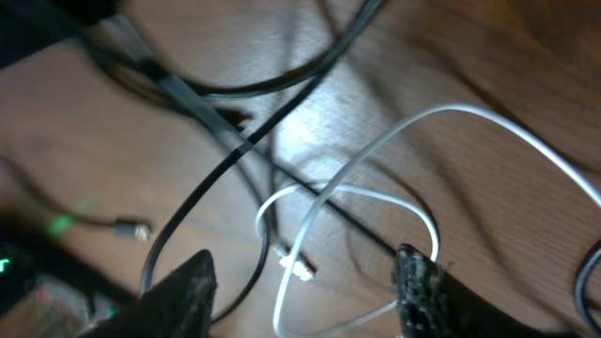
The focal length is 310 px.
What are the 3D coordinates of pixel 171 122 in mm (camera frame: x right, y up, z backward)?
(-78, 28, -189)

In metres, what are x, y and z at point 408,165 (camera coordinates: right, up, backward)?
(0.055, 0.001, -0.152)

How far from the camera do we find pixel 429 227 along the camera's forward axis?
168mm

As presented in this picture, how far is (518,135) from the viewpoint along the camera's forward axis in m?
0.128

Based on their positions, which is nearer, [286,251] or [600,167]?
[600,167]

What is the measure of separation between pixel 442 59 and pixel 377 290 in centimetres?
15.6

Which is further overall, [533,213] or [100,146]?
[100,146]

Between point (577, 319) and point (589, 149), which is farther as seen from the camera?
point (577, 319)

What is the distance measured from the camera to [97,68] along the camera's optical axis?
7.28 inches

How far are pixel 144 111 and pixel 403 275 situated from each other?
0.176 meters

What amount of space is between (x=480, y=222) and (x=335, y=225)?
0.258 ft

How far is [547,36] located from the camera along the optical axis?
0.107 meters

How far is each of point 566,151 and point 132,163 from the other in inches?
9.95

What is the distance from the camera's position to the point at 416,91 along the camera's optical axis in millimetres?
132

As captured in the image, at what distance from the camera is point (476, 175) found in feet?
0.469

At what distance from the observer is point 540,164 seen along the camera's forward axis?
131mm

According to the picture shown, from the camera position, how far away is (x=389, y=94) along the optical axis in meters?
0.136
